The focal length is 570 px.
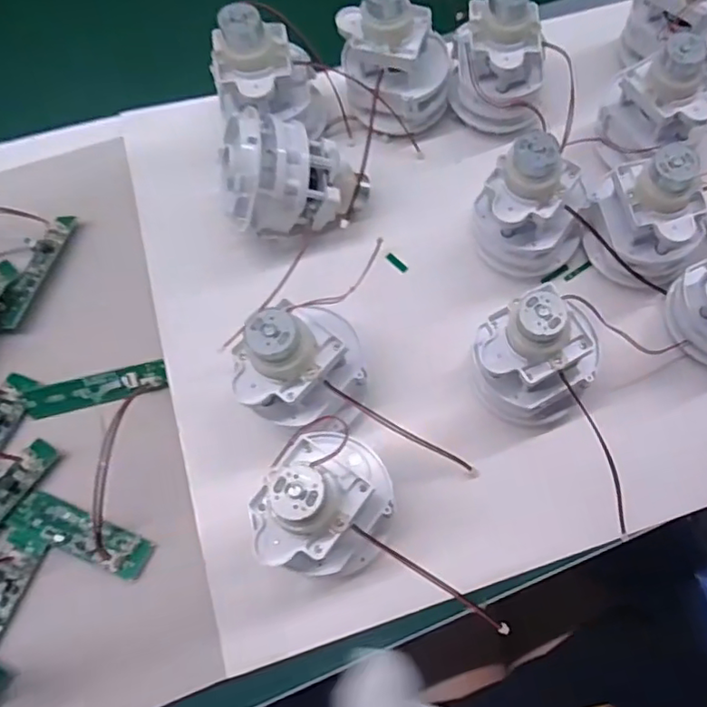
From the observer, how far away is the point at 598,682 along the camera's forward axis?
43.7 cm

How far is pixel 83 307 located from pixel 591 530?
0.336 metres

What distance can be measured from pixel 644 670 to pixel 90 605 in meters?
0.415

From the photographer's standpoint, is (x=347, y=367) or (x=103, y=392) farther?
(x=103, y=392)

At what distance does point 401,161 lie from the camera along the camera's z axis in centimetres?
40.9

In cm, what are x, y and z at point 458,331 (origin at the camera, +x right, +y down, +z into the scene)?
(7.0, -1.4, 36.1)

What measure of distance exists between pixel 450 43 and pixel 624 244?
18.8 centimetres

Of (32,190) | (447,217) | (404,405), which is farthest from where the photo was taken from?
(32,190)

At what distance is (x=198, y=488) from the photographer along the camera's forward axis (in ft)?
1.107

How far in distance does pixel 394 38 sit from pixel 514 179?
128 mm

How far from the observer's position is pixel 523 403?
0.296 meters

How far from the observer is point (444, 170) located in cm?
39.9

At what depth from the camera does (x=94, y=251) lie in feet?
1.351

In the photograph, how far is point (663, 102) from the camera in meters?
0.321

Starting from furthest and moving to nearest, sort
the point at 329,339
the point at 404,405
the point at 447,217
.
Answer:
the point at 447,217, the point at 404,405, the point at 329,339

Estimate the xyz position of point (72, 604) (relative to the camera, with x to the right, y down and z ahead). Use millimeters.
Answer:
(-143, 134, 332)

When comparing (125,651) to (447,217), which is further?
(447,217)

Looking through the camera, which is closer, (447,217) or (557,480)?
(557,480)

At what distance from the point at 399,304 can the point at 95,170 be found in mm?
226

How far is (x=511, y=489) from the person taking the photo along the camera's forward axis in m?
0.316

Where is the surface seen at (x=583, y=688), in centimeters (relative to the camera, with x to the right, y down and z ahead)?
(19.5, 28.4, 43.8)

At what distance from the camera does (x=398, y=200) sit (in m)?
0.393

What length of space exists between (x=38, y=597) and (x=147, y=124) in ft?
1.008
